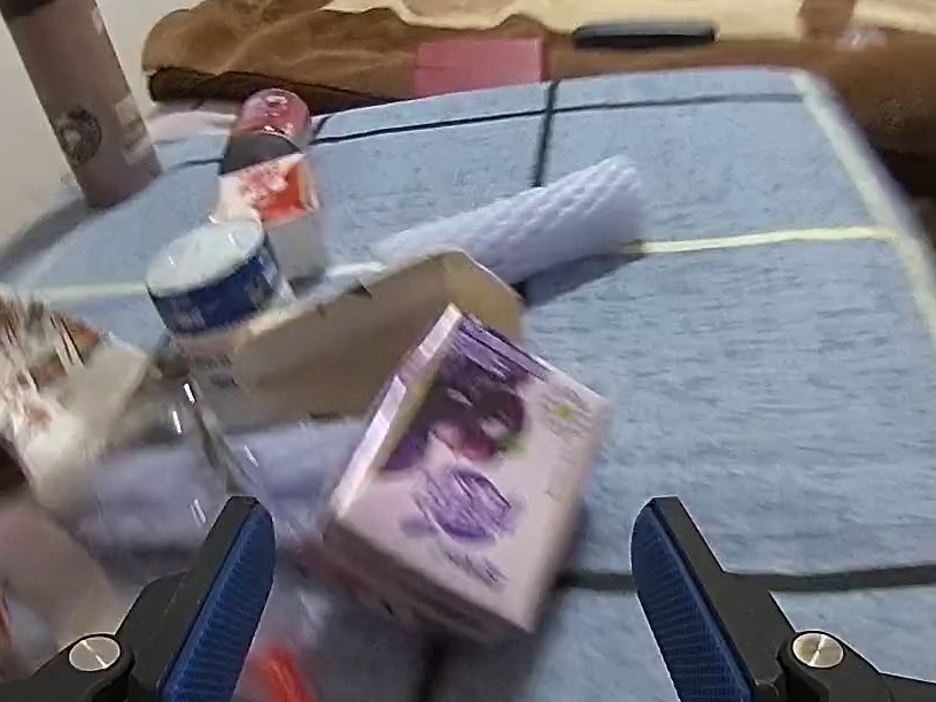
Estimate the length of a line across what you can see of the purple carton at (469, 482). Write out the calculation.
Actual span ≈ 5.3 cm
Endpoints: (365, 432), (572, 531)
Apparent span = √((572 - 365)² + (531 - 432)²) = 229 px
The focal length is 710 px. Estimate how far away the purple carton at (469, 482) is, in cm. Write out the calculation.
Depth = focal length · actual span / apparent span = 710 · 5.3 / 229 = 16.4 cm
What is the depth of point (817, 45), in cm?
54.5
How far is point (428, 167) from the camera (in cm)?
38.6
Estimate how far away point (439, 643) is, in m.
0.17
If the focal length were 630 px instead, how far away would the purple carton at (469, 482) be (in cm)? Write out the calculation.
Depth = focal length · actual span / apparent span = 630 · 5.3 / 229 = 14.6 cm
